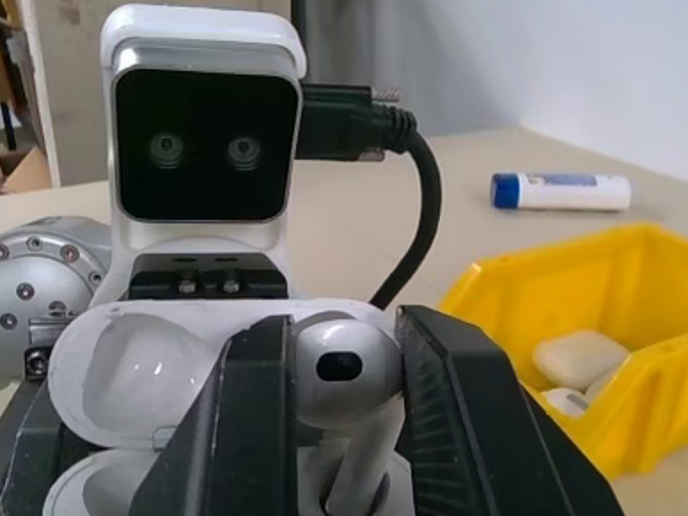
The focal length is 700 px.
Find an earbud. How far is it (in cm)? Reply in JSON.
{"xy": [348, 362], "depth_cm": 9.1}
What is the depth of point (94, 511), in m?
0.10
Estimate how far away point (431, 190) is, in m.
0.19
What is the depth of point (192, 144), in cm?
15.1
